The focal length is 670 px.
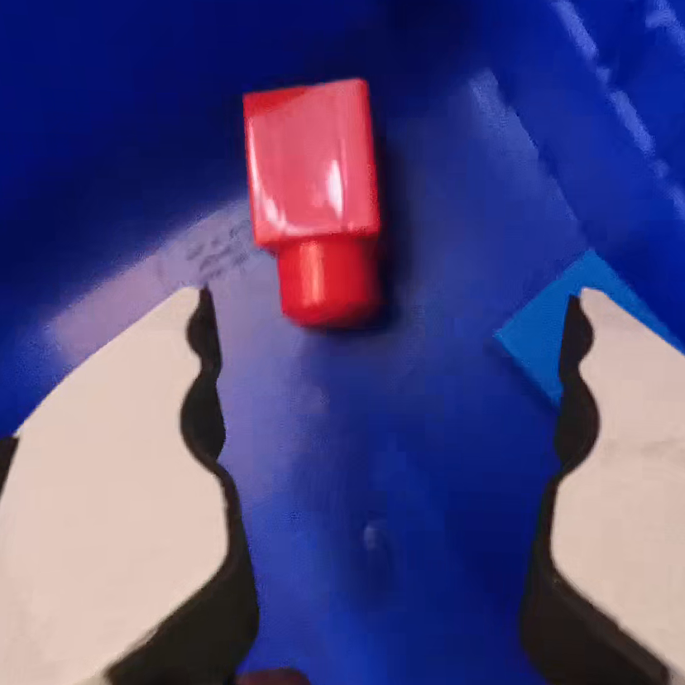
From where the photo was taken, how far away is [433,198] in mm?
191

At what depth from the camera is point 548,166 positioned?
0.608ft

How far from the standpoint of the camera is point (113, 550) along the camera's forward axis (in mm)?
75

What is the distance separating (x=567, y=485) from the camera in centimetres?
7.9

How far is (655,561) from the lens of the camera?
0.227 ft

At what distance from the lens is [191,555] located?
7.4 cm
